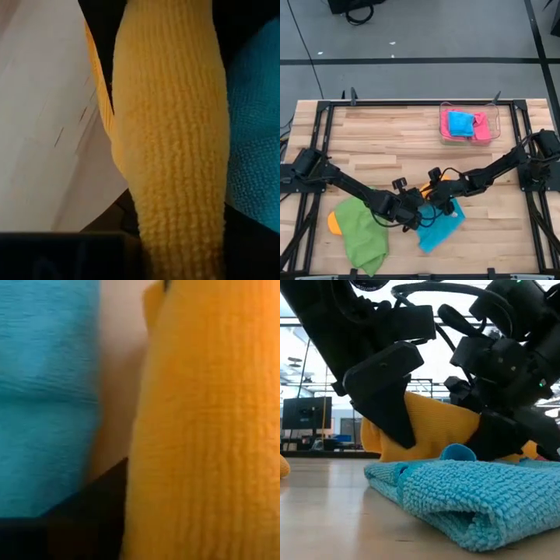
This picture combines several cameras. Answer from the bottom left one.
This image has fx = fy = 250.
Checking: how far is the orange towel @ [214, 506] from my camera right now? Use cm.
Answer:
About 5.7 cm.
